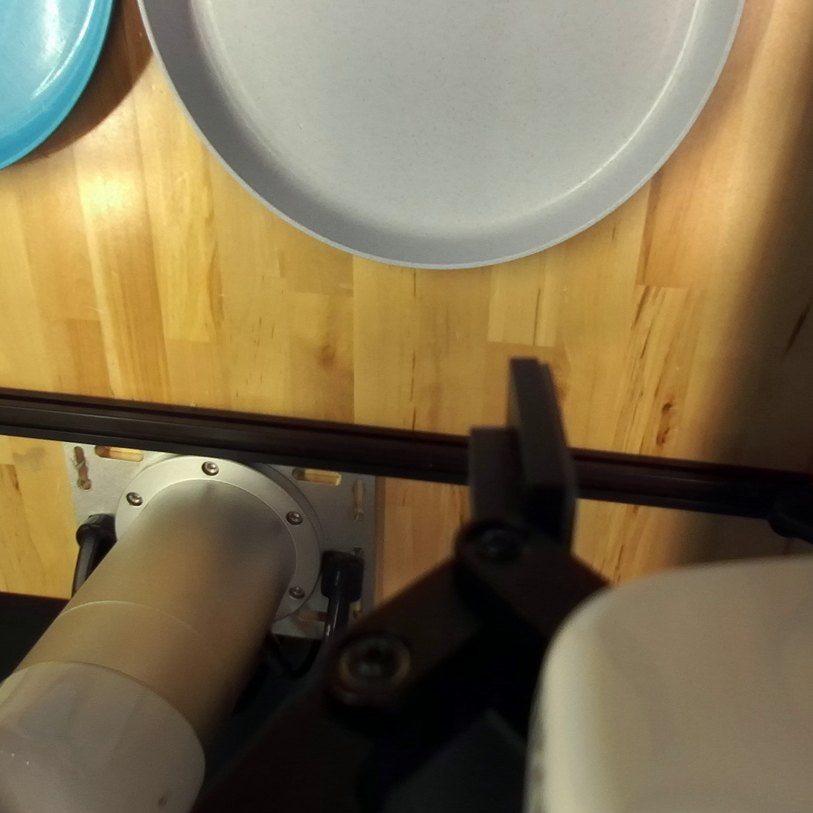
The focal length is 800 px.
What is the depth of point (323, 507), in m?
0.471
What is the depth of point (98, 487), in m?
0.480
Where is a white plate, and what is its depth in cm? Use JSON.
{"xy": [438, 128], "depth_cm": 36.6}
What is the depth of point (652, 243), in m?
0.384
